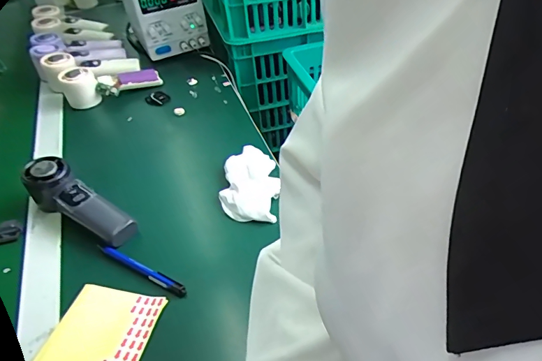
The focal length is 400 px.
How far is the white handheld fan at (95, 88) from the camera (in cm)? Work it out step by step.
Edge pixels: (65, 98), (155, 70)
Real size parallel to the image plane: about 17.0 cm
Apparent size = sqrt((155 - 65)^2 + (98 - 70)^2) = 94 px
Depth = focal length * real size / apparent size = 400 * 17.0 / 94 = 72.3 cm
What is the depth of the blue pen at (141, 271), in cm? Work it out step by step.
Edge pixels: (101, 247), (186, 294)
Real size parallel to the image plane: about 11.2 cm
Apparent size = sqrt((186 - 101)^2 + (294 - 247)^2) = 97 px
Depth = focal length * real size / apparent size = 400 * 11.2 / 97 = 46.2 cm
